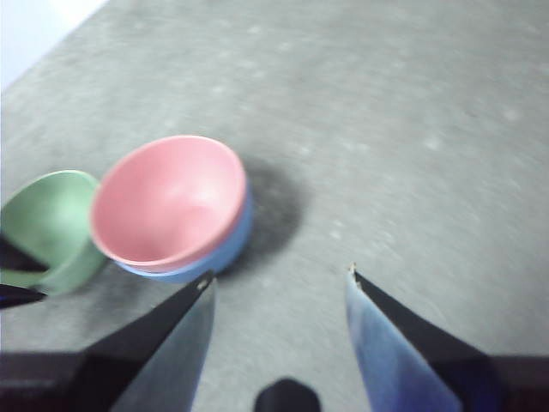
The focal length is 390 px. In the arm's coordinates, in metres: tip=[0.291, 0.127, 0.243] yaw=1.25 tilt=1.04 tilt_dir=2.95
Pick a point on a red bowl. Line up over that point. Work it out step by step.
Red bowl: at (167, 202)
Where the gripper would land: (335, 408)
Error right in the image: about -0.167 m
Error up in the image: about 0.203 m
Image right, in the arm's axes = (cos(yaw), sin(yaw)) = (cos(1.25), sin(1.25)) = (0.315, 0.949)
Image up, in the arm's axes = (-sin(yaw), cos(yaw)) = (-0.949, 0.315)
Move = error right * image right + error up * image up = -0.167 * (0.315, 0.949) + 0.203 * (-0.949, 0.315) = (-0.245, -0.095) m
Goal = tip + move = (0.291, 0.127) + (-0.245, -0.095) = (0.046, 0.032) m
Length of the move = sqrt((-0.245)^2 + (-0.095)^2) = 0.263 m
Lined up before moving (within 0.02 m)? 0.263 >= 0.02, so no
